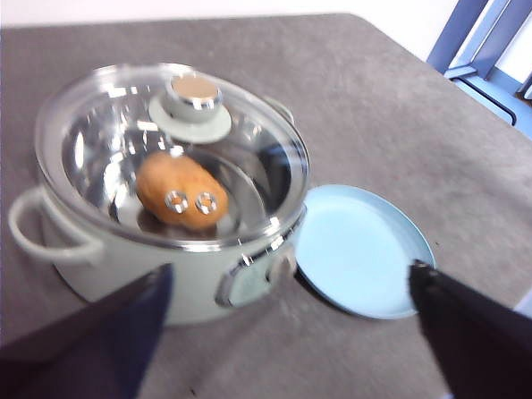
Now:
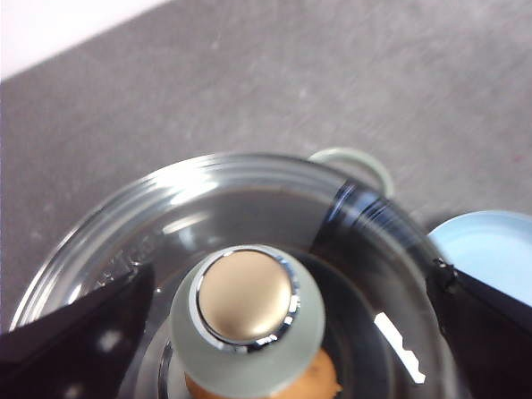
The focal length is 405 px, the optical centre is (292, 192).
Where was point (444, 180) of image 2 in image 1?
[341, 173]
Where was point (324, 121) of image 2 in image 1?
hidden
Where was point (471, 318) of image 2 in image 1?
on the gripper
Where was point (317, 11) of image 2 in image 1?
[291, 58]
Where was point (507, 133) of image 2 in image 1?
[394, 163]
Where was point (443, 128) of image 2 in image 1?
[351, 147]
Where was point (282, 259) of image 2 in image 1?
[214, 91]
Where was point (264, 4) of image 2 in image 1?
[254, 43]
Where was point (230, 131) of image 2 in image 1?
hidden
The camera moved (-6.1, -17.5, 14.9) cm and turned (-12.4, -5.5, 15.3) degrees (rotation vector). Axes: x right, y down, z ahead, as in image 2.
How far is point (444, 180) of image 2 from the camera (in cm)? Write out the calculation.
Match in image 1: (341, 173)
Lens distortion: small
Without the rotation = (341, 173) rotated by (12.4, 5.5, -15.3) degrees = (364, 64)
Disparity in y = 64 - 180 = -116 px
Pixels from centre = 64 - 192 = -128 px
Depth = (focal length · move down - pixels from centre · move ahead) / disparity = (405 · (-17.5) - (-128) · 14.9) / (-116) = (-7087.5 - (-1907.2)) / (-116) = -5180.3 / (-116) = 44.7 cm
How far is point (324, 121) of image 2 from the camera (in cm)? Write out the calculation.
Match in image 1: hidden, so can't triangulate
Depth ≈ 48.8 cm
